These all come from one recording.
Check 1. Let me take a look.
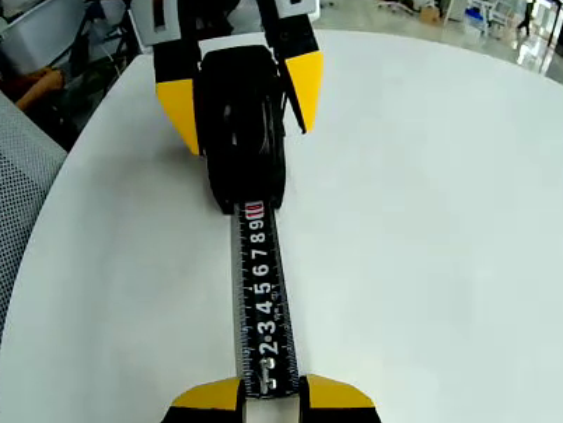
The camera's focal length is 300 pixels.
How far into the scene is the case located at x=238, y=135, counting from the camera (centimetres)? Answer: Roughly 15.3 cm
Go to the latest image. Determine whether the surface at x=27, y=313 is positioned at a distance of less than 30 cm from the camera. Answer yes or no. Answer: Yes
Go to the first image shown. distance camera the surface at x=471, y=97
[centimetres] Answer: Roughly 27.1 cm
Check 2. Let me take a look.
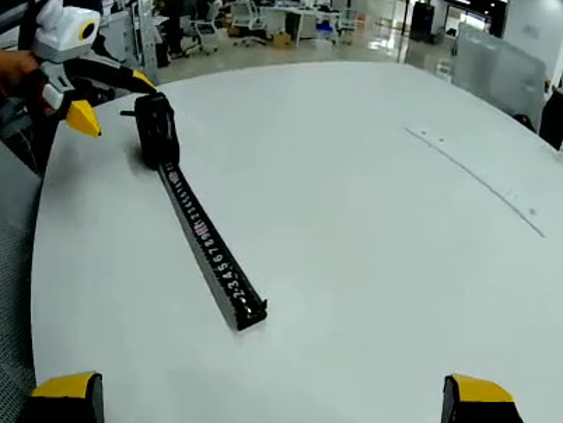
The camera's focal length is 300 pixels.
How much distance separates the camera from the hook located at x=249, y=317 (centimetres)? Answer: Roughly 19.8 cm
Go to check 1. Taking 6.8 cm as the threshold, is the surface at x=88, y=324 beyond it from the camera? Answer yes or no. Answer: Yes
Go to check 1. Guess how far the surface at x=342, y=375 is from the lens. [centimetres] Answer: Roughly 12.0 cm
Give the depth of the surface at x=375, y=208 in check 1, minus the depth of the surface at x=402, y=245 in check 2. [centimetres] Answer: -8.4 cm
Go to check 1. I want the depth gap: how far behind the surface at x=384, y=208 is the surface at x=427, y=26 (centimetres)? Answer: Roughly 262.2 cm
